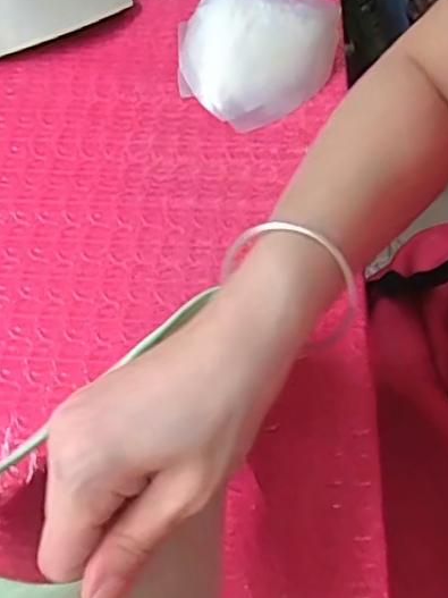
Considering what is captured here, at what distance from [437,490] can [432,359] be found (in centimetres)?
9.5

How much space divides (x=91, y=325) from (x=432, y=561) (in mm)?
253

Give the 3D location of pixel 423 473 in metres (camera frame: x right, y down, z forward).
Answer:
(0.132, 0.115, 0.424)

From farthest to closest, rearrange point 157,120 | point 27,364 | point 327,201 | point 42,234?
point 157,120, point 42,234, point 27,364, point 327,201

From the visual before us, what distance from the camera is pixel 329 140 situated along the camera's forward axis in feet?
1.03

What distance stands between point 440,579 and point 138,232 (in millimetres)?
281

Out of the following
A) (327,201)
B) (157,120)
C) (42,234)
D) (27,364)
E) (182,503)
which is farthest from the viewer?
(157,120)

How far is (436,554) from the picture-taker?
39.7 cm

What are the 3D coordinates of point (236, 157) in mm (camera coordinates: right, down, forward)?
(8, -93, 431)

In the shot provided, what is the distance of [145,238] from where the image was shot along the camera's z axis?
1.332 ft

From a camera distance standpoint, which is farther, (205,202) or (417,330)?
(417,330)

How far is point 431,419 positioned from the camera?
0.45 meters

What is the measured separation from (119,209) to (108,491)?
9.50 inches

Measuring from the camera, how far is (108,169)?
1.419 feet

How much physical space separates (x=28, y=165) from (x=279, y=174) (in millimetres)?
166

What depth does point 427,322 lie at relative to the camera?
47.3cm

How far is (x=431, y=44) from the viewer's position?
319 mm

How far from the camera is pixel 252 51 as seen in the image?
0.44 m

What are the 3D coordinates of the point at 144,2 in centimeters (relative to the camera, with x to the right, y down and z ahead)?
(-6.0, -22.6, 50.8)

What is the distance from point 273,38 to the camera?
44.1 cm

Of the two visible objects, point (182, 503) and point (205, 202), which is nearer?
point (182, 503)

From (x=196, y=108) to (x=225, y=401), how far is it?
0.942ft

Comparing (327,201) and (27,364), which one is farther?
(27,364)
